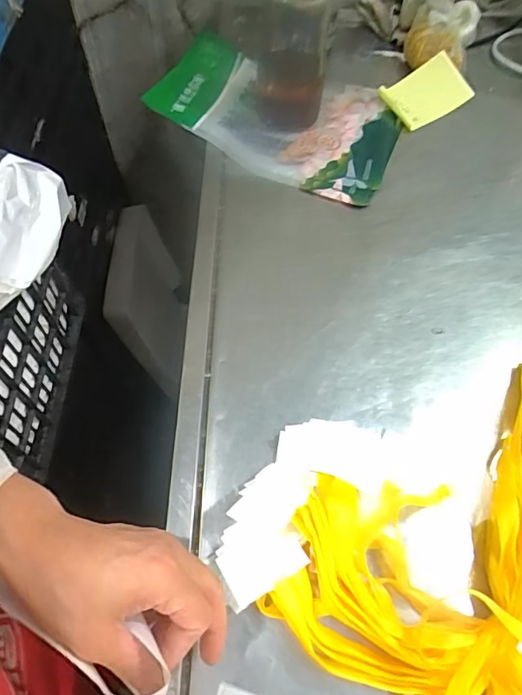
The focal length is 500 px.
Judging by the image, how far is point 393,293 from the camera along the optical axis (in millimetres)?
511

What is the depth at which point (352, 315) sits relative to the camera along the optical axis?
495 mm

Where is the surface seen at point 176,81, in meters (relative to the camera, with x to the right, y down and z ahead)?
(-0.104, -0.326, 0.606)

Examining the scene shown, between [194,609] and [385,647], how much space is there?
0.145 metres

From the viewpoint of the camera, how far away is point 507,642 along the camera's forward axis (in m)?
0.333

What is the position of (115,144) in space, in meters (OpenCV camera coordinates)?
(-0.298, -0.417, 1.016)

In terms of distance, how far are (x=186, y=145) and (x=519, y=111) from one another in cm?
60.1

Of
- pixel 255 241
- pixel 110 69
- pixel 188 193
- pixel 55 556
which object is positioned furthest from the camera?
pixel 188 193

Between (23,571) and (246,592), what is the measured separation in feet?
0.498

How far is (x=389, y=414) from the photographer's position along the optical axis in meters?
0.448

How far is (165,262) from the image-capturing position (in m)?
1.214

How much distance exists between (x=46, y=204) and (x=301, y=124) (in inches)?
12.76

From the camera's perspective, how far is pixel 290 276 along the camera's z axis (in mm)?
520

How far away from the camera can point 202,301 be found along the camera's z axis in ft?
1.633

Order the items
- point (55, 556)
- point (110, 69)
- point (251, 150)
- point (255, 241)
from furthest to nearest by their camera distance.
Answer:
1. point (110, 69)
2. point (251, 150)
3. point (255, 241)
4. point (55, 556)

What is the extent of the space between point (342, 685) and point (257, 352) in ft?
0.888

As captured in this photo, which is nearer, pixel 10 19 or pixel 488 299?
pixel 488 299

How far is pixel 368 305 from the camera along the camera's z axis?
1.647ft

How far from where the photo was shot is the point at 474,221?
567mm

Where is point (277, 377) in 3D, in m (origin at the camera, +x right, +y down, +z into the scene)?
(0.016, 0.028, 0.458)

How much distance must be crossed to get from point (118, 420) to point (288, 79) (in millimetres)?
623

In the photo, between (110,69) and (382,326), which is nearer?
(382,326)

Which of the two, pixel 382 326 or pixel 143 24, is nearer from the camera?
pixel 382 326
